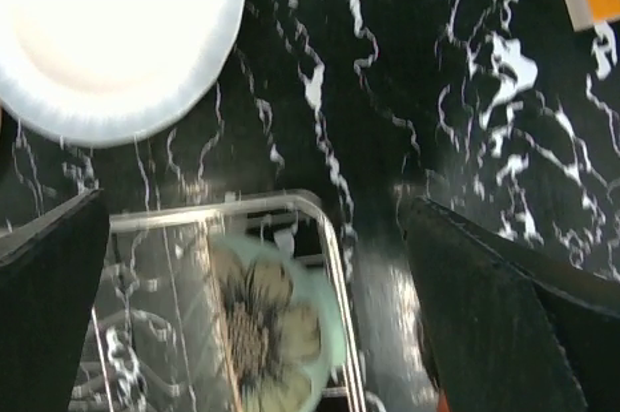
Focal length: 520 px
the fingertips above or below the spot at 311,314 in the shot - Above.
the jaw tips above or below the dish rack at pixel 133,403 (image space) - Above.
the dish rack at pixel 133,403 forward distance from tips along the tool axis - 2.0 cm.
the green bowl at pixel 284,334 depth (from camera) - 24.4 cm.
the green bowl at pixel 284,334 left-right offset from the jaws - Right by 1.4 cm.
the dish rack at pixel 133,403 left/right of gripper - Left.
